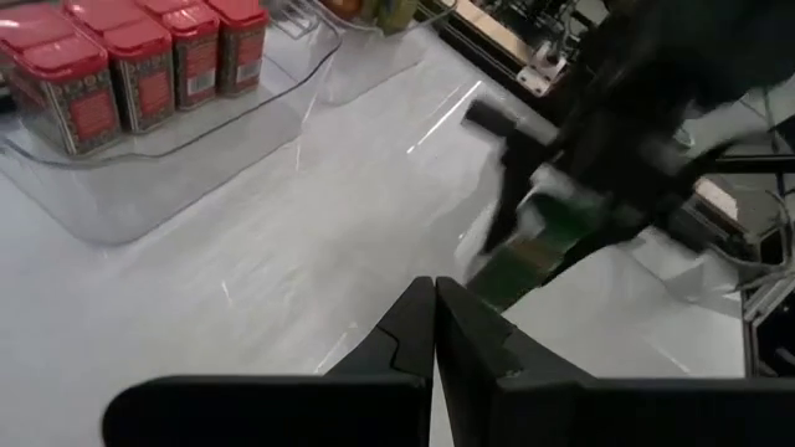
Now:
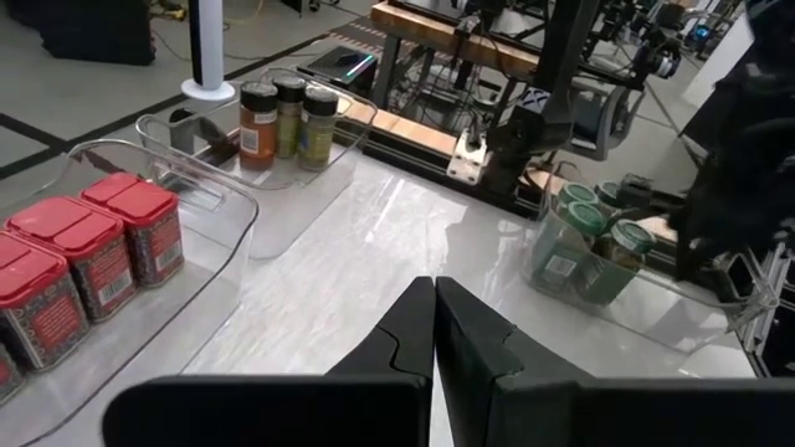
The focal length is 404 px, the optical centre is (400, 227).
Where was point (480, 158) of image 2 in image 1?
[552, 74]
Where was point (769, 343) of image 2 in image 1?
[768, 322]
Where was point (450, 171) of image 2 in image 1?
[520, 78]
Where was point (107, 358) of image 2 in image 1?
[186, 141]
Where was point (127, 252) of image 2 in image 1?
[216, 53]
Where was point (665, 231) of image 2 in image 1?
[713, 197]
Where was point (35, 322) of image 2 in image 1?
[140, 84]
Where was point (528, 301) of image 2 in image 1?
hidden
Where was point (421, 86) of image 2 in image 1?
[510, 1]
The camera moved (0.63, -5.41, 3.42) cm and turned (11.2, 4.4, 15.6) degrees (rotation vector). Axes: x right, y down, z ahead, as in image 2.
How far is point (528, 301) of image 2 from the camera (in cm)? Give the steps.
Same point in image 1: hidden, so can't triangulate
Depth: about 48.1 cm
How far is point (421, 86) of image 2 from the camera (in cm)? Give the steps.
Same point in image 1: (510, 1)
Lens distortion: small
Without the rotation = (510, 1) rotated by (-11.2, -4.4, -15.6) degrees = (422, 82)
Parallax in y = 82 - 86 = -4 px, too small to triangulate
Depth: about 262.4 cm
